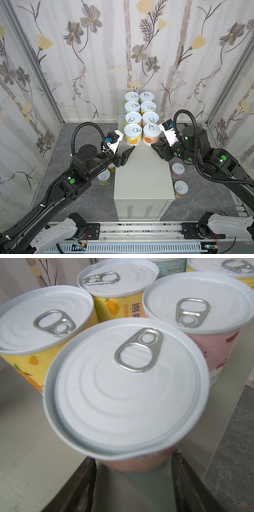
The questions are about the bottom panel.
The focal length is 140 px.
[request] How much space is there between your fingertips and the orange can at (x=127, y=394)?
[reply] 2.0 in
